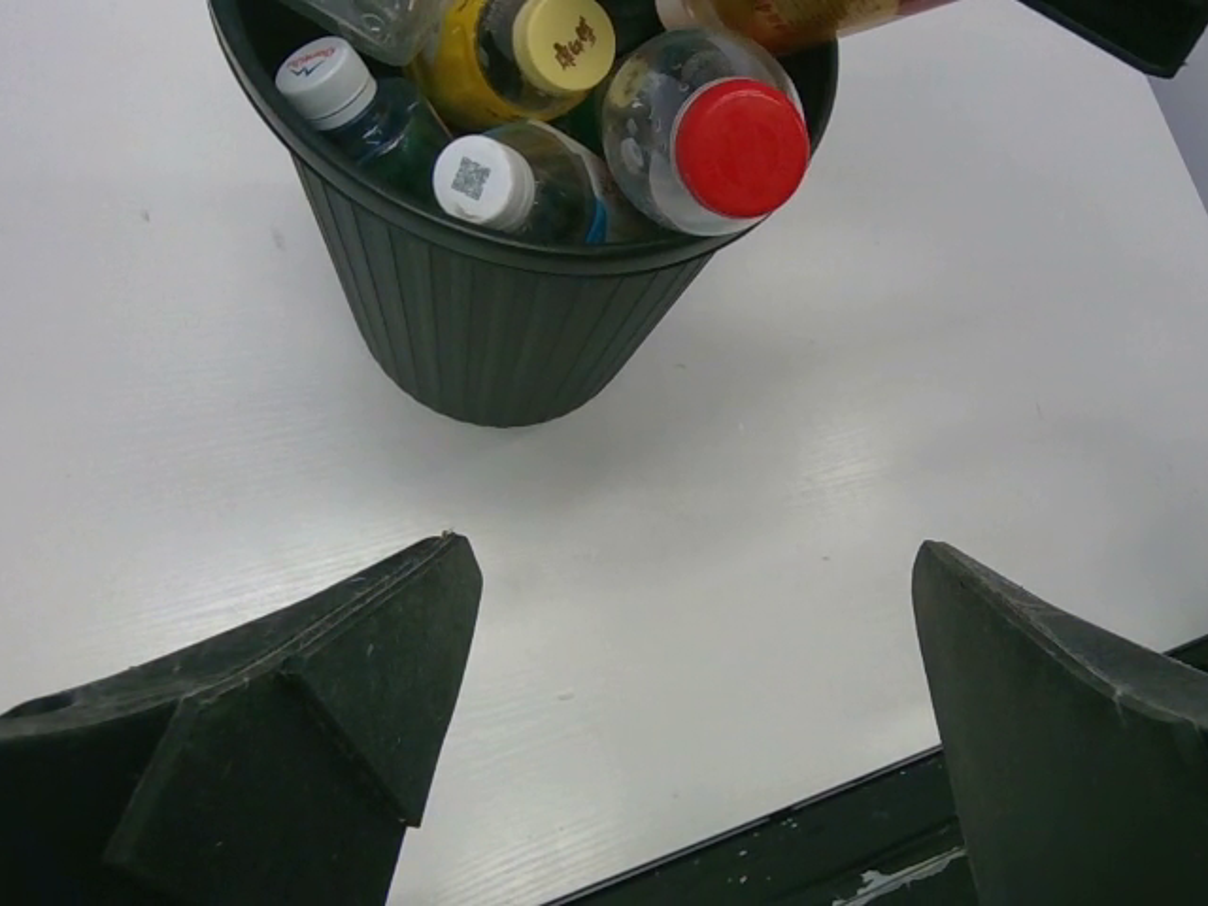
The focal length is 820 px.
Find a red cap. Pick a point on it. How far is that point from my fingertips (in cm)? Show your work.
Where the fingertips would meet: at (690, 553), depth ≈ 14.9 cm
Red cap: at (742, 150), depth ≈ 19.0 cm
Forward = object depth - fingertip depth = 19.0 - 14.9 = 4.1 cm
Right of the fingertips ≈ 1.1 cm
Down from the fingertips ≈ -8.9 cm
Total distance = √(forward² + right² + down²) = √(4.1² + 1.1² + (-8.9)²) = 9.9 cm
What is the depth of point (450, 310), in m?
0.345
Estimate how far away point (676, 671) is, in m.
0.523
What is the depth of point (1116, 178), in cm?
77.7
